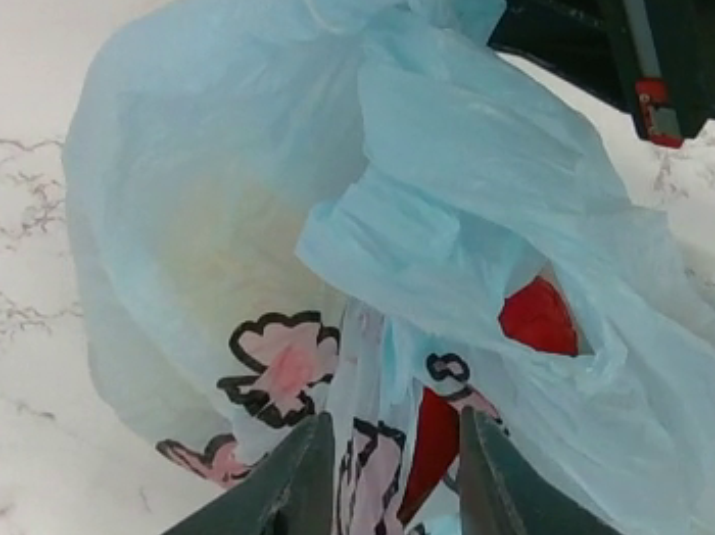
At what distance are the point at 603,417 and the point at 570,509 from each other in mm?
95

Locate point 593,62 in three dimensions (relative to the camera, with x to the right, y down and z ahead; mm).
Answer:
(62, -54, 212)

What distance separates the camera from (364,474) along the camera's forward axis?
0.628 feet

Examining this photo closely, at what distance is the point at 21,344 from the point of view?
1.355 feet

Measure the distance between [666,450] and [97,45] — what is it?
0.362 m

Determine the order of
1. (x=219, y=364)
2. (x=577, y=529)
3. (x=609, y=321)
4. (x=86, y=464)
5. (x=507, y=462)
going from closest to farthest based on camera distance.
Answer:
1. (x=577, y=529)
2. (x=507, y=462)
3. (x=609, y=321)
4. (x=219, y=364)
5. (x=86, y=464)

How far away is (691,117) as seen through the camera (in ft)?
0.561

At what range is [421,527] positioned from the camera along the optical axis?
7.53 inches

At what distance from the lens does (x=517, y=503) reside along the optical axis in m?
0.097

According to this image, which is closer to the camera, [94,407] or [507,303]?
[507,303]

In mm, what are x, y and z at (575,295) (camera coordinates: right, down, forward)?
(50, 6, 183)

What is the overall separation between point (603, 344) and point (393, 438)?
54 mm

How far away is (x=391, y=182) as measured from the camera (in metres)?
0.182

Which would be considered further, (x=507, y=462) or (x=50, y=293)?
(x=50, y=293)

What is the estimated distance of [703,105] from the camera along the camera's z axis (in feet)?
0.545

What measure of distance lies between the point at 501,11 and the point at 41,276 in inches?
11.39

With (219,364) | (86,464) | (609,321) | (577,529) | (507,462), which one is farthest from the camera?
(86,464)

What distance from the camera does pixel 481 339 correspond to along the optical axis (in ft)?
0.573

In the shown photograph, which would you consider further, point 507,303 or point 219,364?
point 219,364

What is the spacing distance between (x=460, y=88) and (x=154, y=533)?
0.963 ft

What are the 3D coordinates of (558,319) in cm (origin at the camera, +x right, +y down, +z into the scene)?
(4.7, 1.2, 18.7)

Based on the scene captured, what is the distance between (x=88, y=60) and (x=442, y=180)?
1.031 ft

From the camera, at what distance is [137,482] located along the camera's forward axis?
1.294 feet
